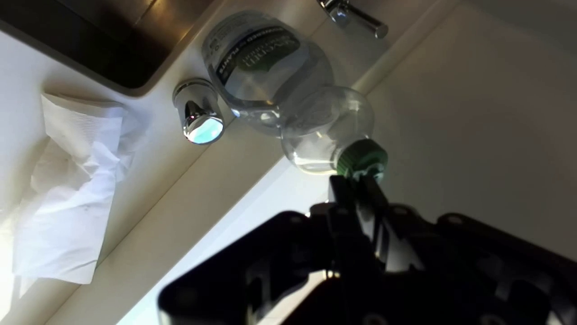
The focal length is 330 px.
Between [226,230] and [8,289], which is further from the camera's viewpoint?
[8,289]

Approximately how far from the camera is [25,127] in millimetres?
300

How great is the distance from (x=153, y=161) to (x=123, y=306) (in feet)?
0.58

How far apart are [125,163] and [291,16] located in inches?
9.11

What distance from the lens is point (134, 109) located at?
337 mm

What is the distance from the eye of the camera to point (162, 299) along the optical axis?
0.267 feet

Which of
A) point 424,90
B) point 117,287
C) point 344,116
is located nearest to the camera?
point 344,116

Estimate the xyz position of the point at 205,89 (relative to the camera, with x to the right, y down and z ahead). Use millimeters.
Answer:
(-87, -77, 342)

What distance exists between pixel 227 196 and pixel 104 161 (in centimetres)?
12.2

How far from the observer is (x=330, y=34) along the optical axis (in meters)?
0.36

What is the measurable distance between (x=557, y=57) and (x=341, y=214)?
0.770ft

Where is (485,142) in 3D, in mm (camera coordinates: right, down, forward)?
(149, -17, 252)

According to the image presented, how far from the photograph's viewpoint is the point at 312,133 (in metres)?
0.20

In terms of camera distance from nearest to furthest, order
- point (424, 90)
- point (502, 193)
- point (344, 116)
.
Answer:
point (344, 116)
point (502, 193)
point (424, 90)

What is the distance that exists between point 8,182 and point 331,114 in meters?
0.33

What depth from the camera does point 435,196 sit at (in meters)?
0.26

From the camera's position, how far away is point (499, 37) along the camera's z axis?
0.27 meters

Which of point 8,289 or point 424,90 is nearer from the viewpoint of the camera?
point 424,90

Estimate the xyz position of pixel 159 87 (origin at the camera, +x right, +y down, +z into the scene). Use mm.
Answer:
(-132, -77, 336)

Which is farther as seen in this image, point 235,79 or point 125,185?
point 125,185

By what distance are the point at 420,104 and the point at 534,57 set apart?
8.7cm

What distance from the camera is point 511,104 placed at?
251 millimetres

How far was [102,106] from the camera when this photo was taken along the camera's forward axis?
30.1 centimetres
